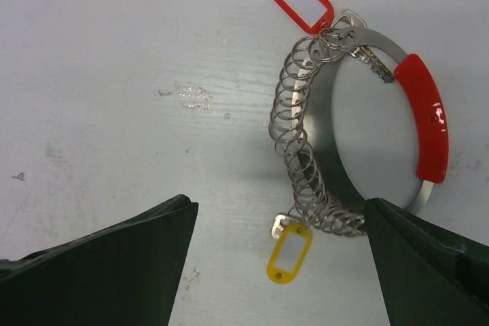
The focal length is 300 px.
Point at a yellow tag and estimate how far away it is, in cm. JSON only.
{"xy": [293, 244], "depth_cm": 21.2}
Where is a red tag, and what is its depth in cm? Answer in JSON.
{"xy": [311, 15], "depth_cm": 18.0}
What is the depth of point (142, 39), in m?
0.196
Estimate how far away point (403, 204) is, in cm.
19.6
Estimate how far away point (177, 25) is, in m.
0.191
